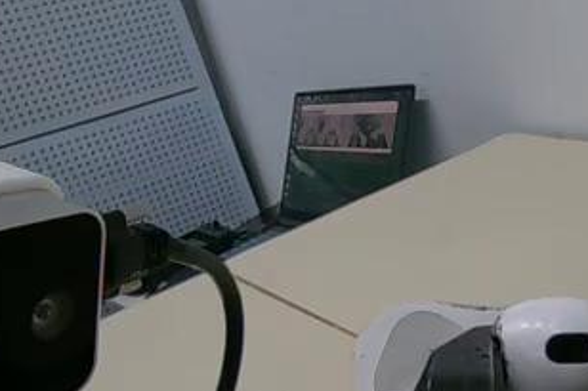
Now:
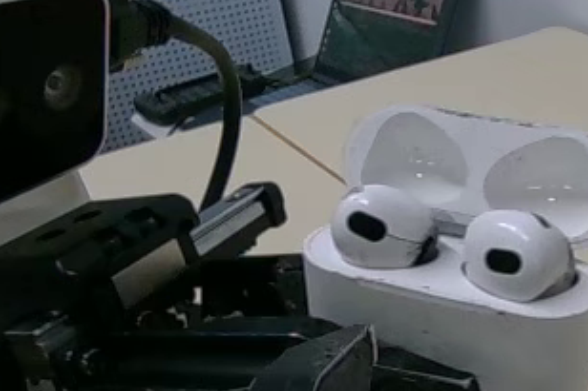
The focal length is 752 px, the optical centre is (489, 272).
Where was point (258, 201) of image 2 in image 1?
moved
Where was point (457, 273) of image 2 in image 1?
moved
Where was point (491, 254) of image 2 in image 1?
moved
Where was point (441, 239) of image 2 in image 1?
moved
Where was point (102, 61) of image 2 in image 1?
moved
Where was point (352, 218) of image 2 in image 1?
moved
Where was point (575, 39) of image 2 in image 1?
[528, 142]
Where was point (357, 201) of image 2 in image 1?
moved
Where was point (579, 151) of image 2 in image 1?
moved
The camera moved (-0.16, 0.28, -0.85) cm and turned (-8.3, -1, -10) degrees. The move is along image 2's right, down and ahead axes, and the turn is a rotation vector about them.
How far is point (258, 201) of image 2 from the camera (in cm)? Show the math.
Match in image 1: it moved, so can't triangulate
Depth by eye ≈ 20.2 cm
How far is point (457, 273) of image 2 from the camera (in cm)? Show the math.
Match in image 1: it moved, so can't triangulate
Depth by eye ≈ 13.2 cm
